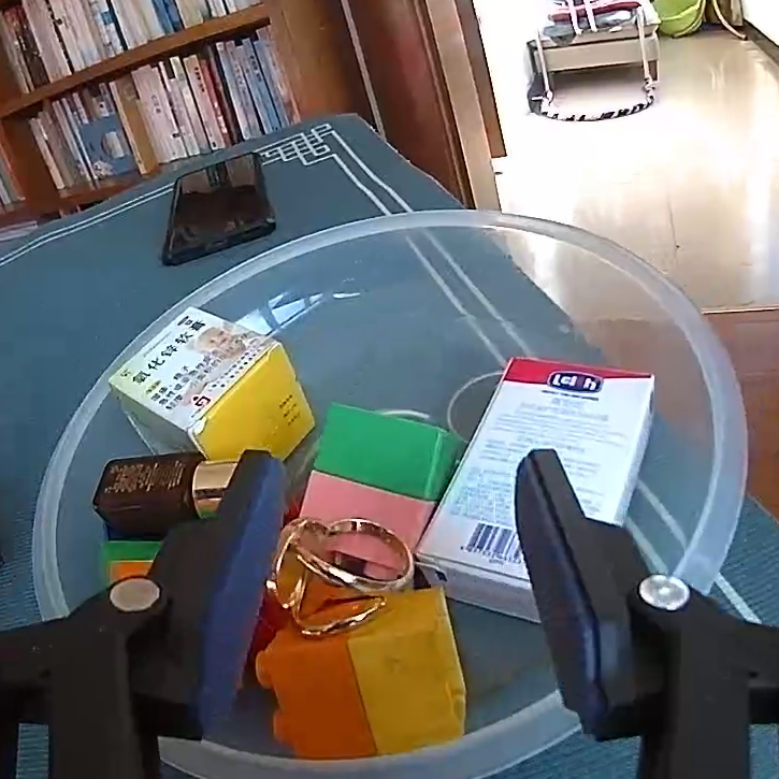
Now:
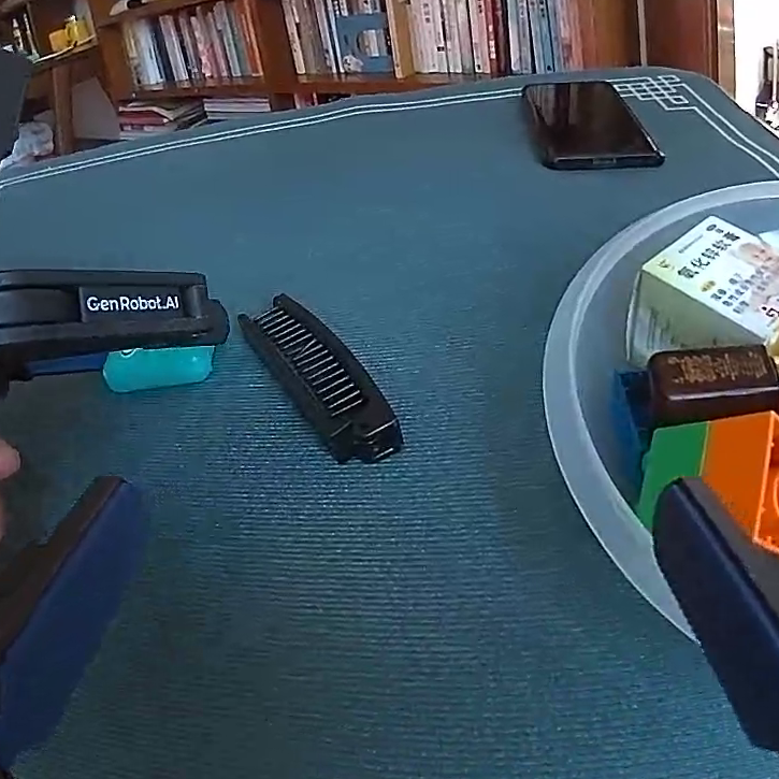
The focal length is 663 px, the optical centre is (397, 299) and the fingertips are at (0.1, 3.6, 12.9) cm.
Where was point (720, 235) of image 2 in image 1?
[187, 327]
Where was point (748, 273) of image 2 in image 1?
[195, 363]
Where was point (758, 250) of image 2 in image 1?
[216, 334]
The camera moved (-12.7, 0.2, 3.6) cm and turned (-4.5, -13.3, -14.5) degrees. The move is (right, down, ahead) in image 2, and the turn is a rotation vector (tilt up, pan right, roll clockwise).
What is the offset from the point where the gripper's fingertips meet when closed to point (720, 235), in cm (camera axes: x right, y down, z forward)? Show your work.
Same point in image 1: (187, 327)
Lens distortion: too large to triangulate
Depth by eye: about 20.3 cm
Right of the camera: about 10.9 cm
Down from the camera: about -2.1 cm
From the fingertips = (right, down, depth) - fingertips = (10.9, -2.1, 20.3) - (0.1, 3.6, 12.9) = (10.8, -5.7, 7.4) cm
Between the fingers? no
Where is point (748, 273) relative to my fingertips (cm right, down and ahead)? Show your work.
Same point in image 1: (195, 363)
Lens distortion: too large to triangulate
Depth by eye: about 18.6 cm
Right of the camera: about 11.0 cm
Down from the camera: about -0.8 cm
From the fingertips = (right, down, depth) - fingertips = (11.0, -0.8, 18.6) - (0.1, 3.6, 12.9) = (10.9, -4.4, 5.7) cm
Between the fingers? no
